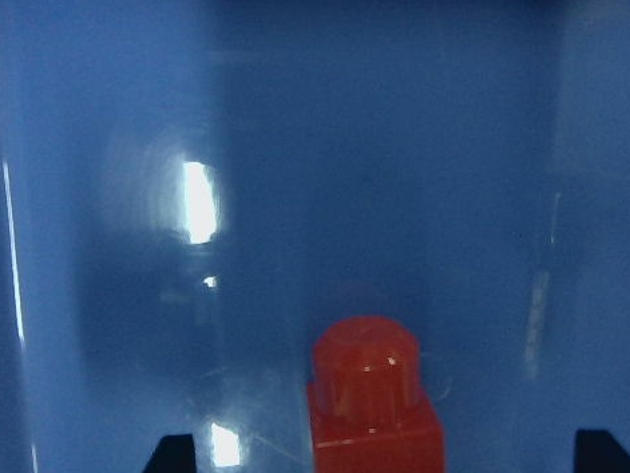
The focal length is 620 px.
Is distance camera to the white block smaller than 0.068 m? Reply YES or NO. not visible
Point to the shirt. not visible
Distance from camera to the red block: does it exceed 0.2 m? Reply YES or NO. NO
